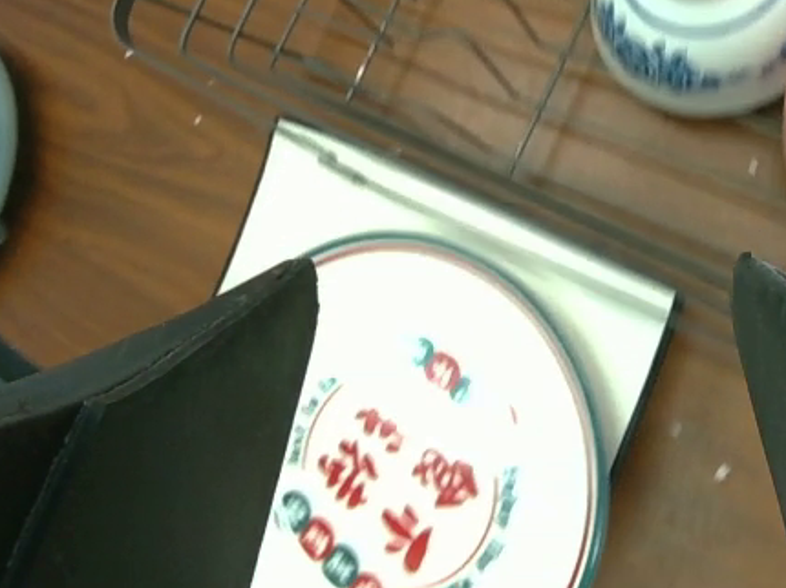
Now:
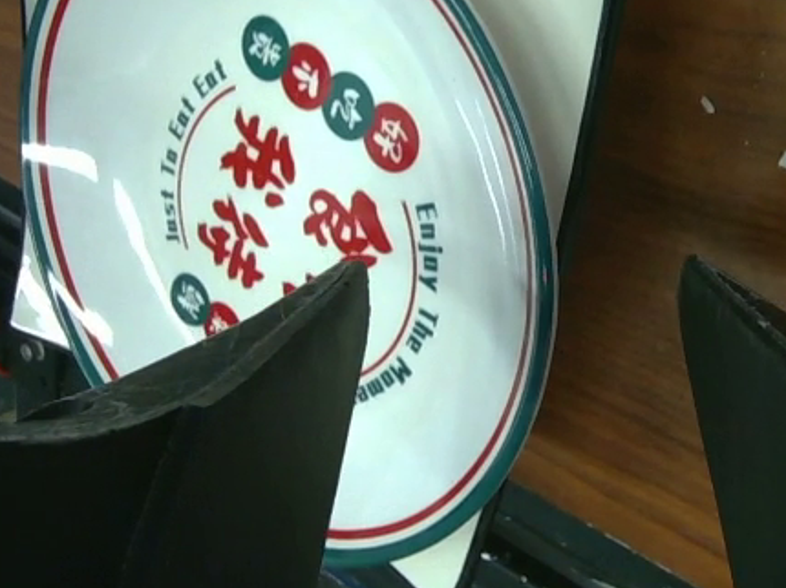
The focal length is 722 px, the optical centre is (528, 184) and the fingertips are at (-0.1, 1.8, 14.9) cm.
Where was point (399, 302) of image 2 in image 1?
[475, 531]
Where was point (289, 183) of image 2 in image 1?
[408, 439]
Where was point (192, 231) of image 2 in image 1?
[313, 459]
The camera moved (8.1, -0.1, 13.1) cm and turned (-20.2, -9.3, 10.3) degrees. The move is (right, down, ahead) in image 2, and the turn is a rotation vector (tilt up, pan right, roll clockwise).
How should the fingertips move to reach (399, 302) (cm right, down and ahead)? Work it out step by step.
Same point in image 1: (475, 531)
Lens distortion: small
Without the rotation = (475, 531) rotated by (20.2, 9.3, -10.3) degrees = (628, 248)
Parallax in x = 628 - 399 = 229 px
Pixels from centre = 628 - 528 = 100 px
Depth = (focal length * move right - pixels from centre * move ahead) / parallax = (722 * 8.1 - 100 * 13.1) / 229 = (5848.2 - 1310) / 229 = 4538.2 / 229 = 19.8 cm
Right of the camera = (x - centre x) * depth / focal length = (399 - 528) * 19.8 / 722 = -3.5 cm
Down from the camera = (y - centre y) * depth / focal length = (302 - 184) * 19.8 / 722 = 3.2 cm
Offset = (right, down, depth) - fingertips = (-3.5, 3.2, 19.8) - (-0.1, 1.8, 14.9) = (-3.4, 1.4, 4.9) cm
Between the fingers? no
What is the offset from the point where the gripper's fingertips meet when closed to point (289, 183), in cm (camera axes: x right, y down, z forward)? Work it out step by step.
Same point in image 1: (408, 439)
Lens distortion: small
Without the rotation = (408, 439) rotated by (20.2, 9.3, -10.3) degrees = (552, 180)
Parallax in x = 552 - 289 = 263 px
Pixels from centre = 552 - 528 = 24 px
Depth = (focal length * move right - pixels from centre * move ahead) / parallax = (722 * 8.1 - 24 * 13.1) / 263 = (5848.2 - 314.4) / 263 = 5533.8 / 263 = 21.0 cm
Right of the camera = (x - centre x) * depth / focal length = (289 - 528) * 21.0 / 722 = -7.0 cm
Down from the camera = (y - centre y) * depth / focal length = (183 - 184) * 21.0 / 722 = 0.0 cm
Offset = (right, down, depth) - fingertips = (-7.0, 0.0, 21.0) - (-0.1, 1.8, 14.9) = (-6.9, -1.8, 6.1) cm
Between the fingers? no
